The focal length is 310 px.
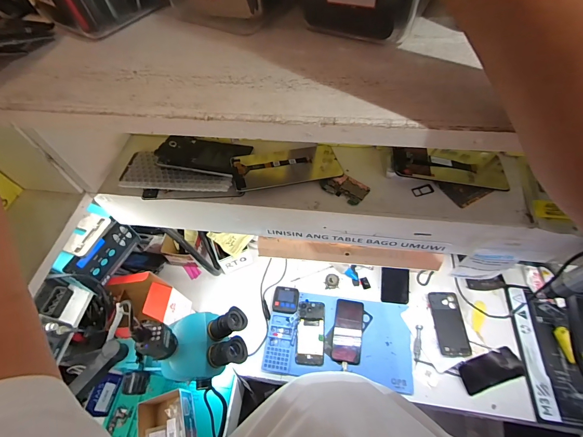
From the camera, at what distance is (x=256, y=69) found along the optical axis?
245mm

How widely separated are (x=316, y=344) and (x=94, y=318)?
1.986 ft

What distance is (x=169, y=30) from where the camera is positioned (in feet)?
0.942

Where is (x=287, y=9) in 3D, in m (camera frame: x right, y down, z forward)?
(-0.004, -0.198, 0.289)

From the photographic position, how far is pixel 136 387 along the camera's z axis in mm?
647

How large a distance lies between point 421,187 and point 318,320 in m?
0.533

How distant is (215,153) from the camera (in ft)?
1.584

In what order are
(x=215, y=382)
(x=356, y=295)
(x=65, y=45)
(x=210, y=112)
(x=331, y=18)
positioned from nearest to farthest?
(x=210, y=112), (x=331, y=18), (x=65, y=45), (x=215, y=382), (x=356, y=295)

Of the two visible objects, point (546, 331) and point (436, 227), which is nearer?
point (436, 227)

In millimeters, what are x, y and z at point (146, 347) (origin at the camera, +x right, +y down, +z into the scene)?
(-242, 216, 511)

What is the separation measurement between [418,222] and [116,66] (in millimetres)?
394

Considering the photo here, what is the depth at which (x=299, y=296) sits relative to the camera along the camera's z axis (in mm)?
899

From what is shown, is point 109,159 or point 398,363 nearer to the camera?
point 109,159

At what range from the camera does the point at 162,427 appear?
0.744 metres

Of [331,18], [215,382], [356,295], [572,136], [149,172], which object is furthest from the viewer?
[356,295]

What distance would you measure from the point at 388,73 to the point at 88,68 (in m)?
0.247

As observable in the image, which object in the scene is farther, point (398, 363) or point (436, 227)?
point (398, 363)

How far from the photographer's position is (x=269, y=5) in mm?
279

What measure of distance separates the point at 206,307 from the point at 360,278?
0.471 meters

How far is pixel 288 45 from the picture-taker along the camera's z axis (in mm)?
262

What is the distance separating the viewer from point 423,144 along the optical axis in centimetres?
20.7

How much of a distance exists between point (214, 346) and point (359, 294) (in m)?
0.468

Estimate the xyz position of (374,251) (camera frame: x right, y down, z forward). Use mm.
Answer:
(138, 55, 507)
